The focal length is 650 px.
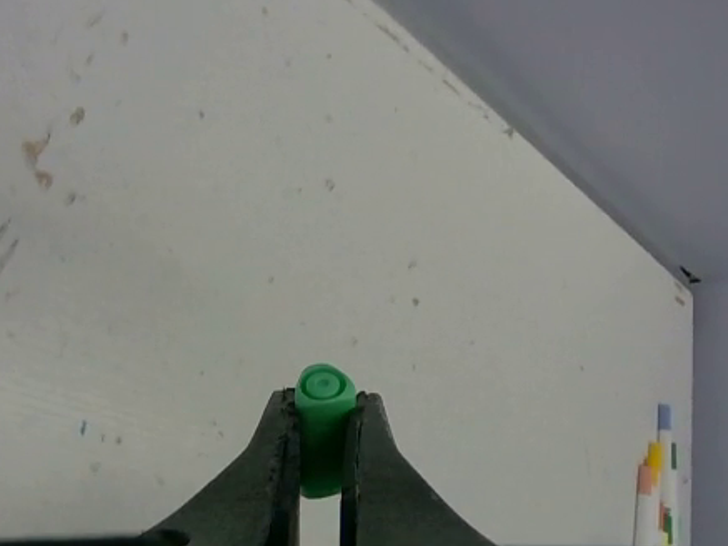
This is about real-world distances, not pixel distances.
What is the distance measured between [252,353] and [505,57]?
1.144 feet

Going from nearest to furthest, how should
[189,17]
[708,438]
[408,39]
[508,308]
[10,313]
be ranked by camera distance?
[10,313]
[189,17]
[408,39]
[508,308]
[708,438]

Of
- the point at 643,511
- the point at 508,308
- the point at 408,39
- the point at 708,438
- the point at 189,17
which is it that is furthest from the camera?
the point at 708,438

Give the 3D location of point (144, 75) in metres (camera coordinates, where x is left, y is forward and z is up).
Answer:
(0.117, 0.351, 0.105)

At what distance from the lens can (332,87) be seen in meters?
0.450

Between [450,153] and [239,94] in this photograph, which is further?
[450,153]

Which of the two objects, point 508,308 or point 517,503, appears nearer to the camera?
point 517,503

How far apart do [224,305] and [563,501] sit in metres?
0.382

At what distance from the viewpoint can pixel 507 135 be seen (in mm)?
597

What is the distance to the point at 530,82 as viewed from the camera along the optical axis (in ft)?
1.898

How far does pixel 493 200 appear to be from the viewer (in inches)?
22.26

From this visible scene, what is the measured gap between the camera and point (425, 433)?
1.510 feet

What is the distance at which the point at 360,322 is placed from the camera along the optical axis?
0.432 metres

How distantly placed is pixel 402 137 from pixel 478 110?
11.3cm

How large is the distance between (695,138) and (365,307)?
1.253 feet

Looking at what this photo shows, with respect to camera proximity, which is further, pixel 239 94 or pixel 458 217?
pixel 458 217

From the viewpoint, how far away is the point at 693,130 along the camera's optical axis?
595 mm

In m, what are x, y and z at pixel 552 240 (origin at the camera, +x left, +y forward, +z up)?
(-0.182, 0.626, 0.031)

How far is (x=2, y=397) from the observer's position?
10.99 inches

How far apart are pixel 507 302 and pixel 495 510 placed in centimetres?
17.2

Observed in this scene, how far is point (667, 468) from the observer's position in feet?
2.343

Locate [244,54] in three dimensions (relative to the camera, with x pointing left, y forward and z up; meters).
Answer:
(0.073, 0.401, 0.133)

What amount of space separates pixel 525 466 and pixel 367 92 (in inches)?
12.98
